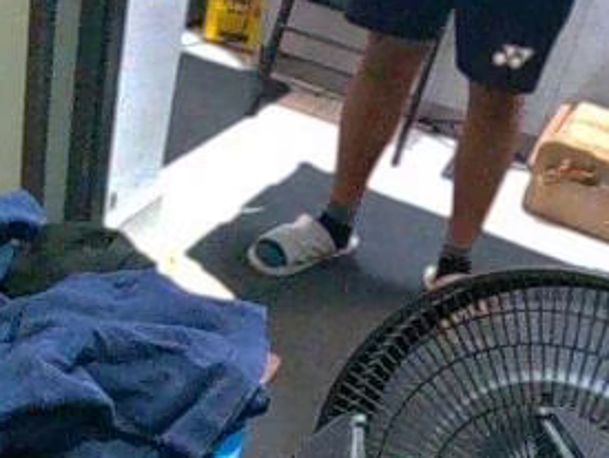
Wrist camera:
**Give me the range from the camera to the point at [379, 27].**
about 150.5 cm

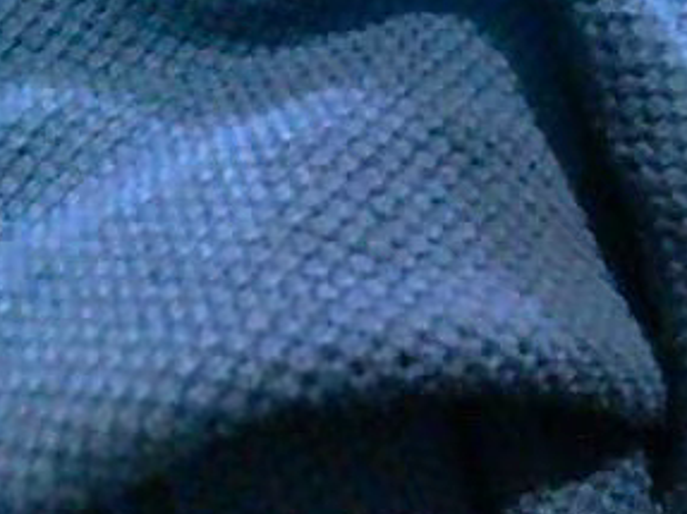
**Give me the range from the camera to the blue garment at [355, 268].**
about 5.6 cm

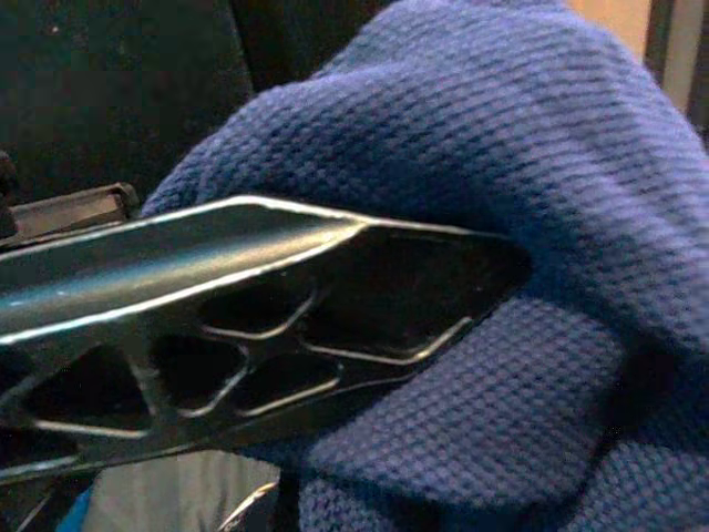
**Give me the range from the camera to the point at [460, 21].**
about 6.0 cm

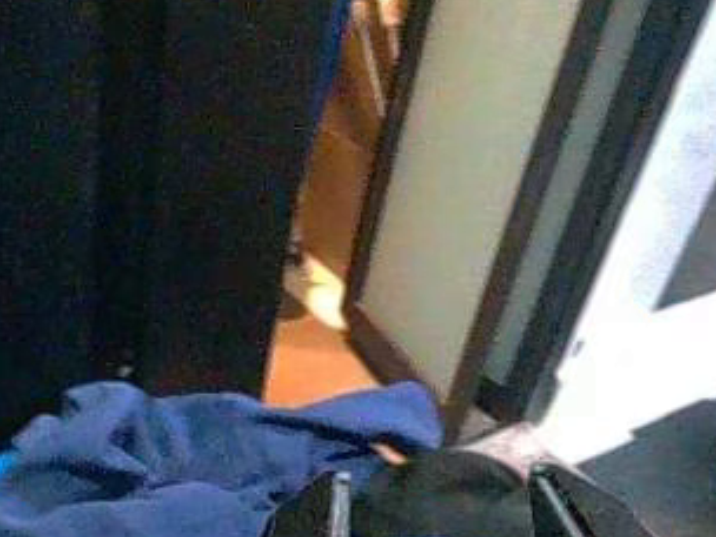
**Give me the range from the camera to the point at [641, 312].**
about 140.0 cm

